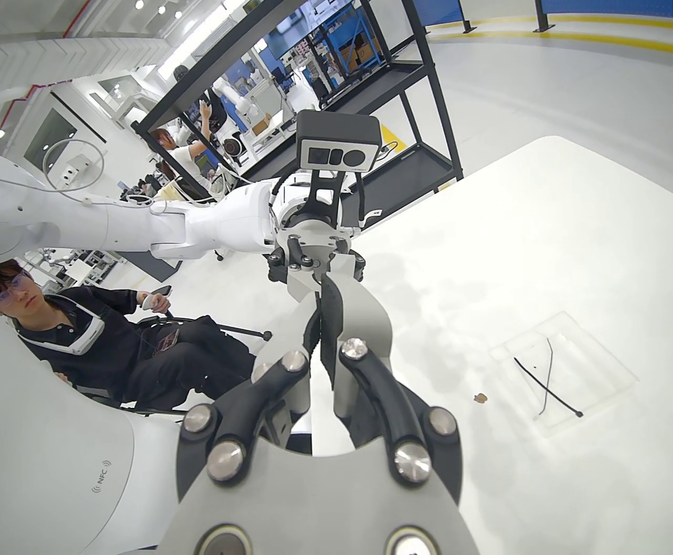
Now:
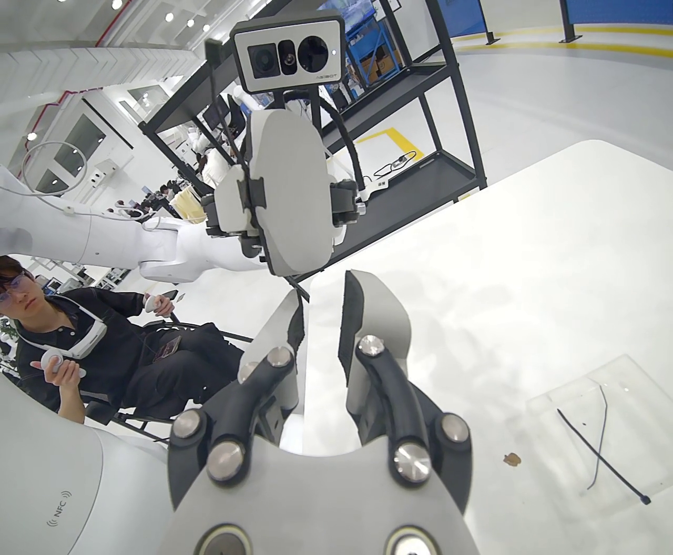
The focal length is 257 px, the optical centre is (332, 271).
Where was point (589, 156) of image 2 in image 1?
[546, 151]
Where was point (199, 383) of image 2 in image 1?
[200, 373]
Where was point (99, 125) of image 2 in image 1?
[70, 119]
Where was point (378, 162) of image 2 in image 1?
hidden
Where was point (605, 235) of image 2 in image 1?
[555, 219]
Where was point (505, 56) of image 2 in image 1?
[481, 45]
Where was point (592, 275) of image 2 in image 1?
[543, 253]
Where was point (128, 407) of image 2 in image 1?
[129, 401]
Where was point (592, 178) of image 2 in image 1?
[548, 171]
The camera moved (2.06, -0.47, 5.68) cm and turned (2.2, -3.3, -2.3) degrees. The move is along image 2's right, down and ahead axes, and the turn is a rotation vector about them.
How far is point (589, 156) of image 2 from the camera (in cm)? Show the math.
Match in image 1: (546, 151)
Lens distortion: too large to triangulate
Depth by eye ≈ 38.4 cm
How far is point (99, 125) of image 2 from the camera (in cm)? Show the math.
Match in image 1: (70, 119)
Lens distortion: too large to triangulate
Depth by eye ≈ 367.0 cm
